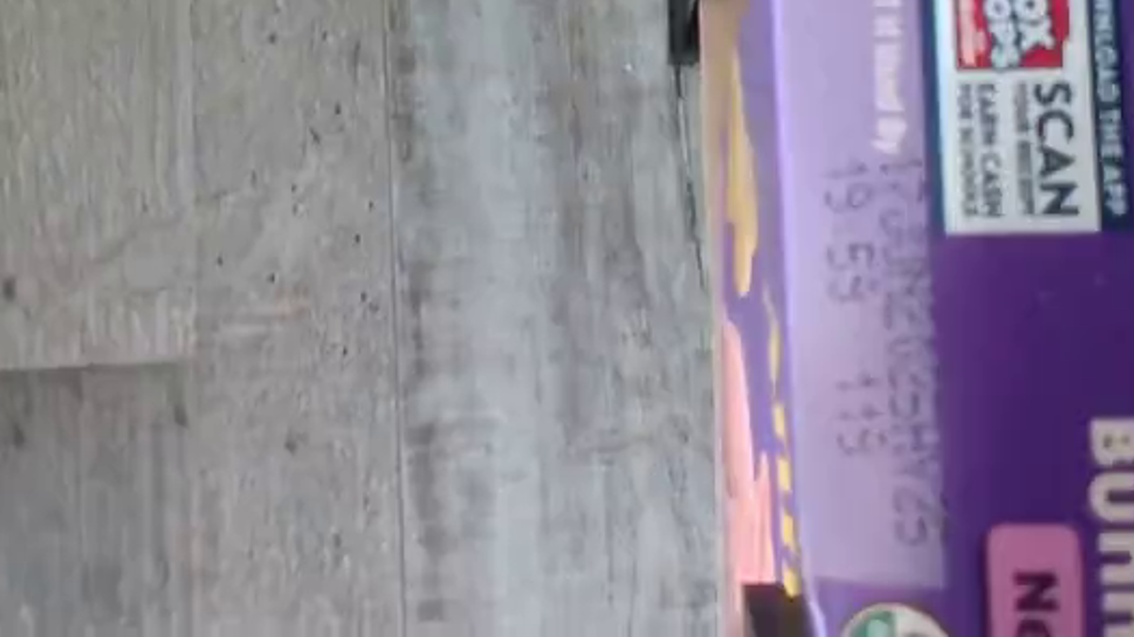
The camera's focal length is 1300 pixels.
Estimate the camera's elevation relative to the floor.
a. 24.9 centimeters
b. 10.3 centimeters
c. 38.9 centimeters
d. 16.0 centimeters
c.
